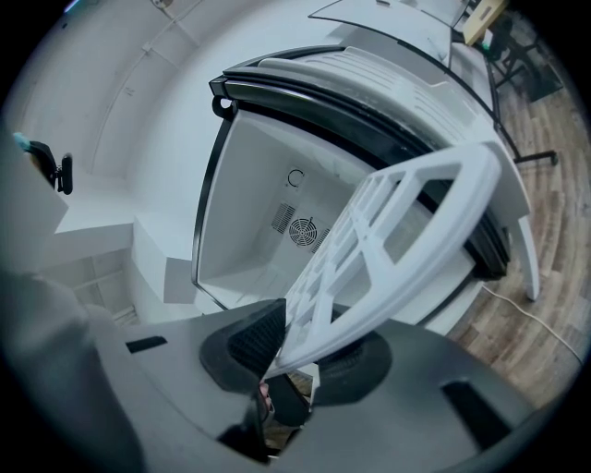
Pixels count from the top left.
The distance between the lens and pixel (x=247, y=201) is 29.7 cm.
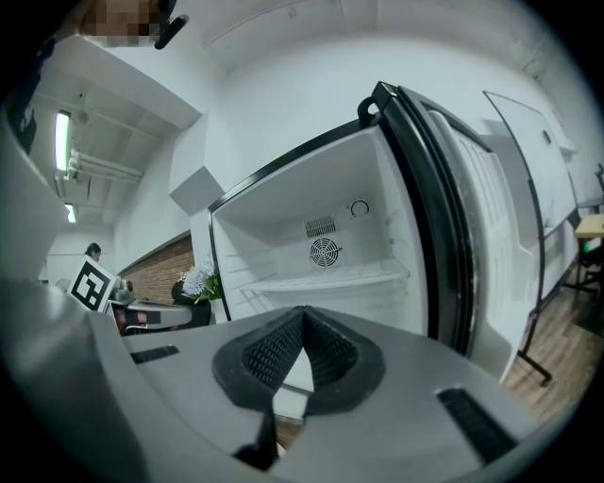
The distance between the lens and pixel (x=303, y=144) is 18.7 cm.
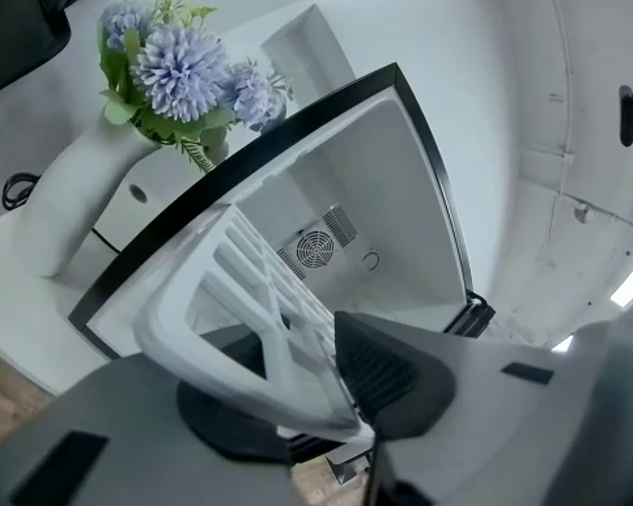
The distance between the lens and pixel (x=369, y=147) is 23.9 cm.
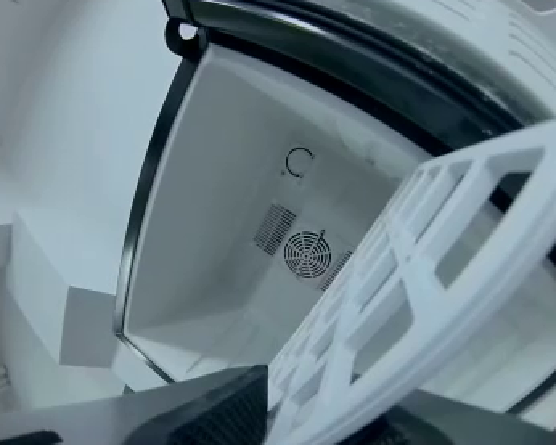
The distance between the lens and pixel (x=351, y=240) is 36.9 cm.
